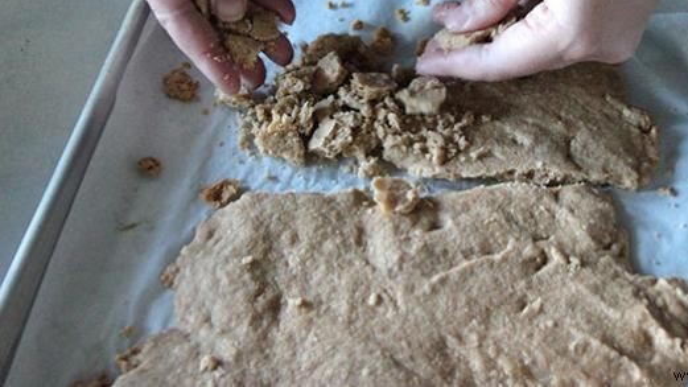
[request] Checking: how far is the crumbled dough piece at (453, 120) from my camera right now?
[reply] 32.5 inches.
